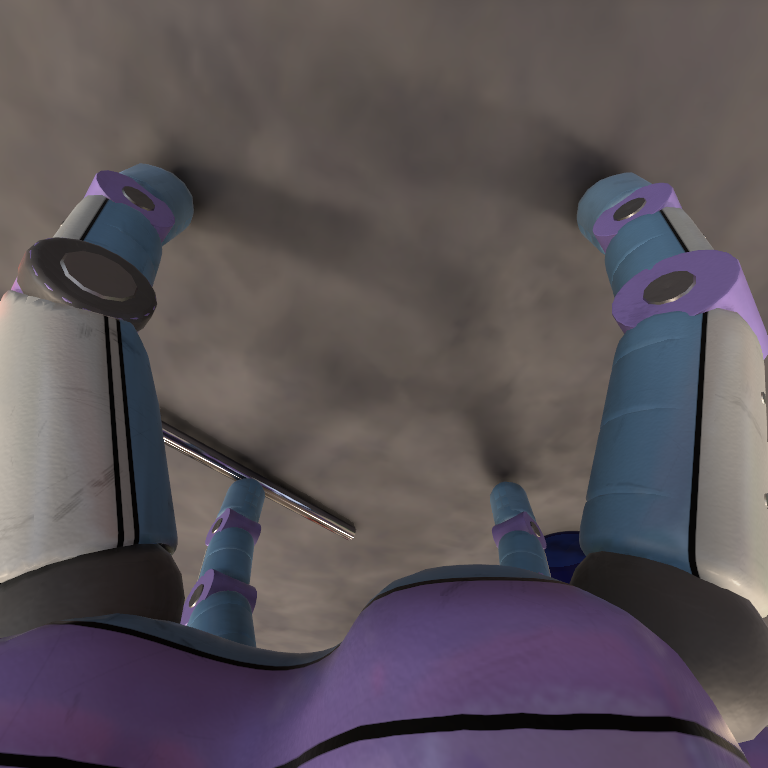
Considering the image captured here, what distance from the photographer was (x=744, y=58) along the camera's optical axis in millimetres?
106

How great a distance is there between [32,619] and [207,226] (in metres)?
0.136

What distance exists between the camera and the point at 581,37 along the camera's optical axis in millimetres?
105

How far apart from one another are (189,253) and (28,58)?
0.221ft

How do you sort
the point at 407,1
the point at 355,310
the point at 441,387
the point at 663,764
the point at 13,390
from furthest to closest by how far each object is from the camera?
the point at 441,387 → the point at 355,310 → the point at 407,1 → the point at 13,390 → the point at 663,764

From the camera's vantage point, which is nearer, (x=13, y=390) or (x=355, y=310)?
(x=13, y=390)

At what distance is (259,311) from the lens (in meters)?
0.161

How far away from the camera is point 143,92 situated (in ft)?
0.379

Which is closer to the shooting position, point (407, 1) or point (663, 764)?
point (663, 764)

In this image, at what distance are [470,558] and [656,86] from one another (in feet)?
0.950

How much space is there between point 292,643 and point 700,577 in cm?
47.9

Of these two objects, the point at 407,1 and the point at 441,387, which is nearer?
the point at 407,1

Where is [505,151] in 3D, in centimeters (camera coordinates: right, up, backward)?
(4.2, 8.0, -12.2)

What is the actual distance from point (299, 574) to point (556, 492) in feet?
0.729

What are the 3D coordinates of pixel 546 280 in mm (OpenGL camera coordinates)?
(68, 43, -148)

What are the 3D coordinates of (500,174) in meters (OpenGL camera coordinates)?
(0.041, 0.074, -0.126)

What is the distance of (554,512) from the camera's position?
24.4 cm

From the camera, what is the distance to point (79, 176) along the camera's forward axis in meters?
0.131

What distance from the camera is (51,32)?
108 millimetres

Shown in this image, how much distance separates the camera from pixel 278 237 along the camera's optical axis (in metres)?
0.141

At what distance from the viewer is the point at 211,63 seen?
4.36 inches

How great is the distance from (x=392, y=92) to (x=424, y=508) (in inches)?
8.82

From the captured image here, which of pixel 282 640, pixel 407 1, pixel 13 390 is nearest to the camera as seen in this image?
pixel 13 390
